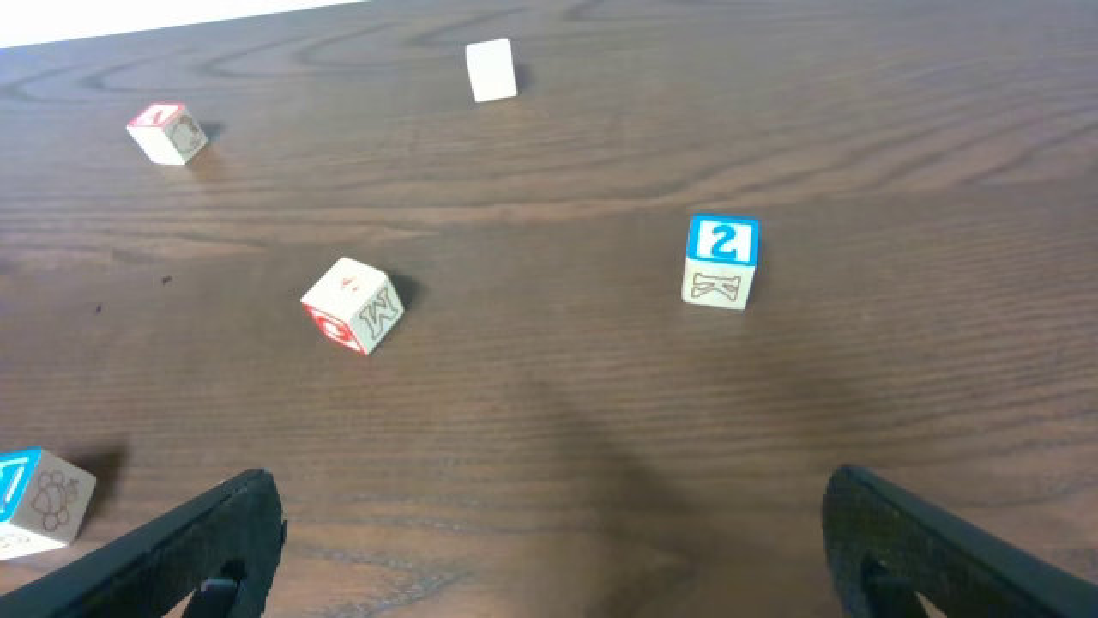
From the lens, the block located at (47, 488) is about 21.8 cm away.
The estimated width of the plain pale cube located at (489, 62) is 3.1 cm.
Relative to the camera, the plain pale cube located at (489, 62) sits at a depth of 38.6 cm.
